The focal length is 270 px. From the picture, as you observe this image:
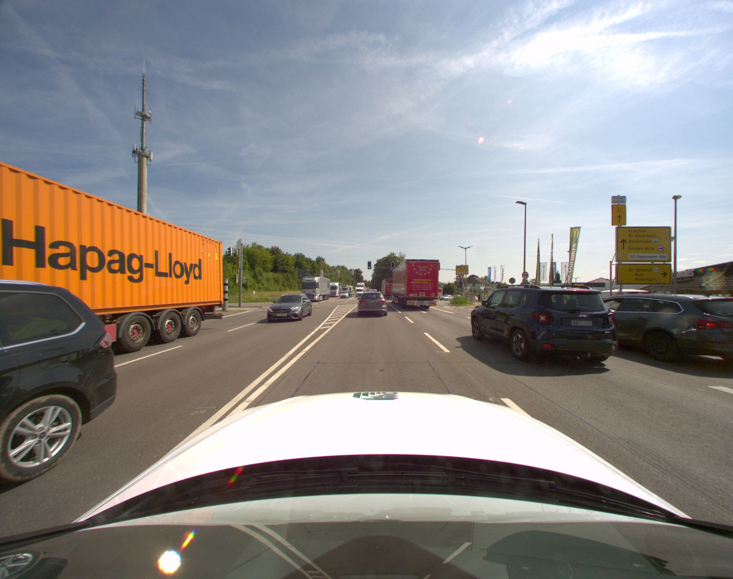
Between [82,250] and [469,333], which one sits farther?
[469,333]

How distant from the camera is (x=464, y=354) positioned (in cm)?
642

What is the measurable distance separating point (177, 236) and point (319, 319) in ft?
24.6

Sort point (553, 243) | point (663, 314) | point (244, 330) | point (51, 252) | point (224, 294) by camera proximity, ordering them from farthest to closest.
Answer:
point (553, 243) → point (224, 294) → point (244, 330) → point (663, 314) → point (51, 252)

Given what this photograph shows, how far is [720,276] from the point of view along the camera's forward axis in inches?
716

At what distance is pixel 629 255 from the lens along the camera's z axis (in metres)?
11.6

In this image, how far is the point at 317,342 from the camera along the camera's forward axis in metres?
8.18

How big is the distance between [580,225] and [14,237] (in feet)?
126

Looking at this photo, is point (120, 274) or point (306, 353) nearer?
point (306, 353)

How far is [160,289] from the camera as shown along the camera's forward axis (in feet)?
28.9

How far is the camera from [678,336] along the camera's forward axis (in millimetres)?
5729

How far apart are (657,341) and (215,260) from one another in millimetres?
14982

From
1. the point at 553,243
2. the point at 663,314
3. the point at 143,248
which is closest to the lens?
the point at 663,314

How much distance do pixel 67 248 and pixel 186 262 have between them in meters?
4.25

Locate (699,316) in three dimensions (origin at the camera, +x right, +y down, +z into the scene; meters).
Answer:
(6.60, 0.56, 5.52)

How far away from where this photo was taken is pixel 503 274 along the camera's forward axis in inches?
2323

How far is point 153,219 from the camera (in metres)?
8.59

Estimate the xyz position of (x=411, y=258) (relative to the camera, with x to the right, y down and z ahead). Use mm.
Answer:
(3063, -2254, 21065)

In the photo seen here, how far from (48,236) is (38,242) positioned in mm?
196

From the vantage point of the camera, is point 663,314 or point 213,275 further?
point 213,275

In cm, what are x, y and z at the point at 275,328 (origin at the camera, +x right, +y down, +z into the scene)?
(-421, 176, 1205)

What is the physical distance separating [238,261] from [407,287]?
1569 centimetres

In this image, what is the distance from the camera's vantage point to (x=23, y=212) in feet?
17.1
